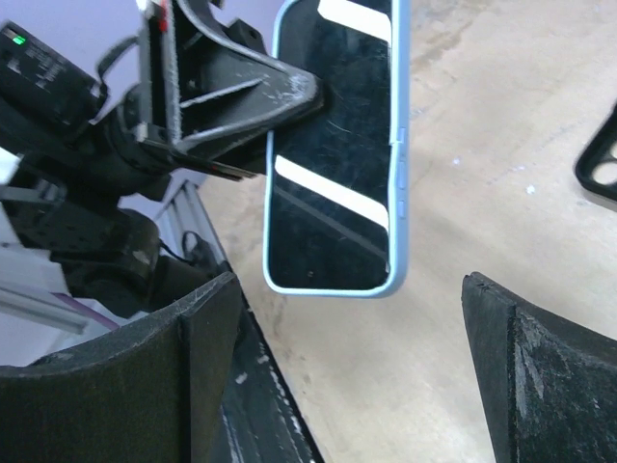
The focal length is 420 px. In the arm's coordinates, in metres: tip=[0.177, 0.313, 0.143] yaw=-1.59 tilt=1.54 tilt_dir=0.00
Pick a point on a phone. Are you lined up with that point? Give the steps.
Phone: pixel (330, 145)
Going straight down, the gripper lands at: (382, 300)
Error right in the image ≈ -0.005 m
Error up in the image ≈ 0.068 m
Image right, in the arm's axes = (cos(yaw), sin(yaw)) = (cos(-1.59), sin(-1.59)) = (-0.019, -1.000)
Image up, in the arm's axes = (-sin(yaw), cos(yaw)) = (1.000, -0.019)
Move = error right × image right + error up × image up = -0.005 × (-0.019, -1.000) + 0.068 × (1.000, -0.019) = (0.068, 0.004) m
Goal = tip + move = (0.177, 0.313) + (0.068, 0.004) = (0.245, 0.317) m
Distance to move = √(0.068² + 0.004²) = 0.068 m
Lined up (within 0.02 m)? 0.068 ≥ 0.02, so no
